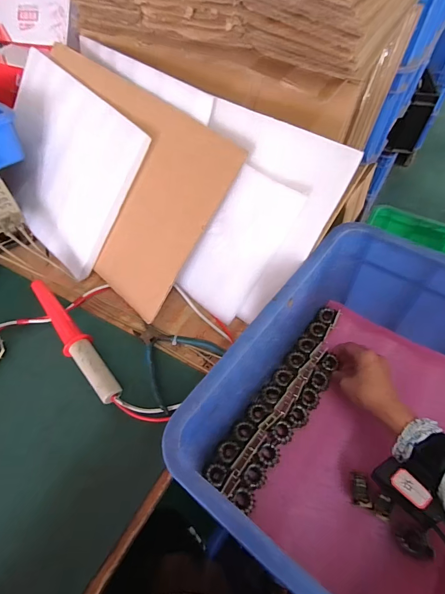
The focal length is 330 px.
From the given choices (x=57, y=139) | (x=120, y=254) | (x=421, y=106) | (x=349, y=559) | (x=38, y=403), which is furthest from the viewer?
(x=421, y=106)

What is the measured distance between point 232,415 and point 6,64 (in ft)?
2.987

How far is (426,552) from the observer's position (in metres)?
0.382

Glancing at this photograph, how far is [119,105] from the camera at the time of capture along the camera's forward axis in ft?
1.713

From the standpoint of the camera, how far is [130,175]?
0.503 metres

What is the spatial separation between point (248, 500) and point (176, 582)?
175 mm

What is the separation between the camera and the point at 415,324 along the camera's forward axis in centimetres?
52.3

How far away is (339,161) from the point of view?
401mm

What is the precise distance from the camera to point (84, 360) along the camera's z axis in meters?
0.446

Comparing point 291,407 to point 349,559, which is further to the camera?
point 291,407

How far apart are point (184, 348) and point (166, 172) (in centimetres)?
25.9

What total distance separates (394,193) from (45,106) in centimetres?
212.3

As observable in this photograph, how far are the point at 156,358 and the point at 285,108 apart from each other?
40.2 cm

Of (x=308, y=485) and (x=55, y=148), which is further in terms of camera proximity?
(x=55, y=148)

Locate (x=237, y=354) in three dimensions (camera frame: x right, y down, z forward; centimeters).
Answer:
(1.6, 6.3, 36.0)

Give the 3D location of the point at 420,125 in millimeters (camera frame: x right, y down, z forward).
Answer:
(730, -634, 1261)

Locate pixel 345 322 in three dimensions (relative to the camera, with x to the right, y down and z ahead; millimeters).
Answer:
(221, 46, 596)

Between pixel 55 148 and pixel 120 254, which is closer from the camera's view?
pixel 120 254

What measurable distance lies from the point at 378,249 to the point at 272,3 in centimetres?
32.9

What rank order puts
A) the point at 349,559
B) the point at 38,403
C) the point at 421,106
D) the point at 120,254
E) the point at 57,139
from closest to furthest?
the point at 349,559, the point at 38,403, the point at 120,254, the point at 57,139, the point at 421,106

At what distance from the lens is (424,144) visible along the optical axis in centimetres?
214.3

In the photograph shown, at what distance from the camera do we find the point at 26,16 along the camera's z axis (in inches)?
29.93

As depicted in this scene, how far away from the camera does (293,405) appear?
1.617 feet
